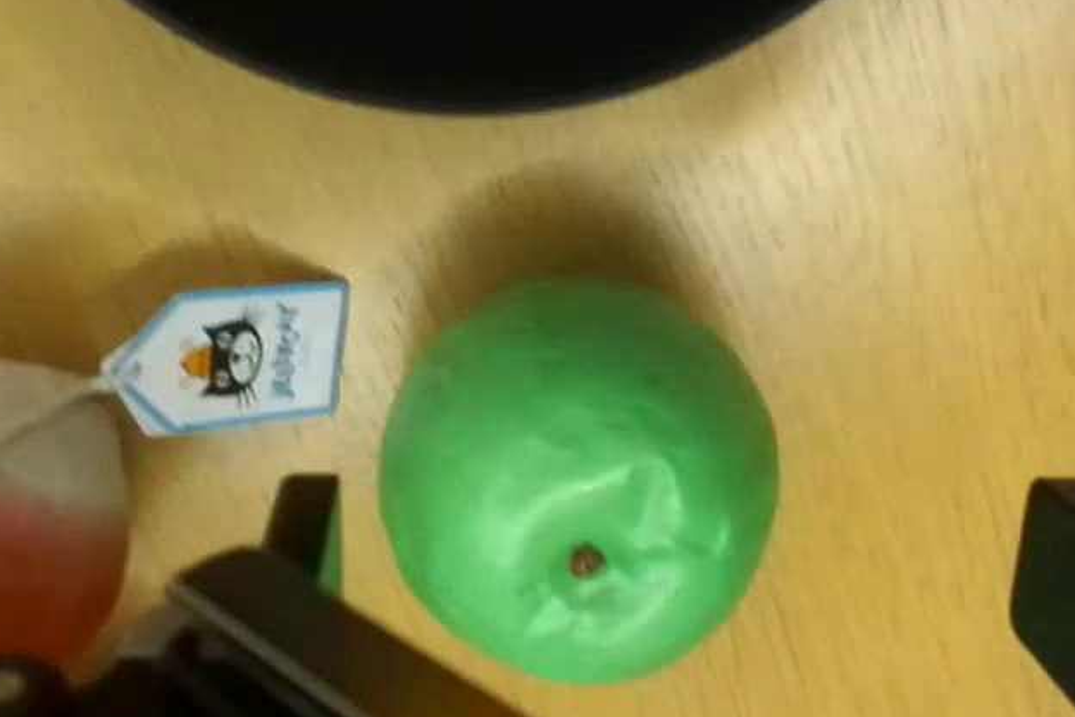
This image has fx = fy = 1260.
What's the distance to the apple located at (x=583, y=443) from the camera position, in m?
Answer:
I'd say 0.222 m.
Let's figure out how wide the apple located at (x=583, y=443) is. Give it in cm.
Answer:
Maybe 7.4 cm.
